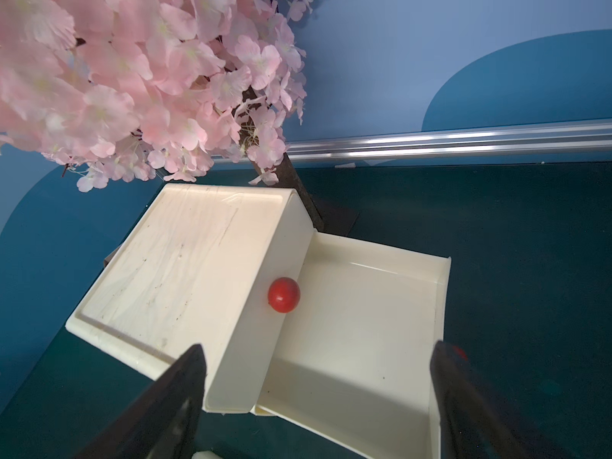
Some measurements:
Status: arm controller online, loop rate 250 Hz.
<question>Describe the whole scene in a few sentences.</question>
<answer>Two cream-coloured containers sit on a dark green surface, one tipped up against the other, with a red ball where they meet. Pale pink artificial-looking blossoms hang over the upper left, and a blue wall with a shiny metallic strip is behind. Two dark, blurry gripper fingers reach in from the bottom of the view.</answer>
<question>Roughly how much farther back than the point at [443, 286] is the point at [537, 54], in centimetres?</question>
<answer>The gap is 5.9 centimetres.</answer>
<question>What is the depth value of the point at [486, 350], in centimetres?</question>
<answer>33.1 centimetres.</answer>
<question>distance the point at [443, 286] and the point at [559, 311]
Report lengths in centimetres.</question>
<answer>The distance is about 18.5 centimetres.</answer>
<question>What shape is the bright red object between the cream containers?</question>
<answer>It is round, like a ball.</answer>
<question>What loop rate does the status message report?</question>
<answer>250 Hz</answer>
<question>Find which of the point at [192, 390] and the point at [559, 311] lies farther from the camera.</question>
<answer>It would be the point at [559, 311].</answer>
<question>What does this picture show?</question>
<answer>It shows a gripper's view of two cream box-like containers and a red object on a dark surface, beneath pink blossoms.</answer>
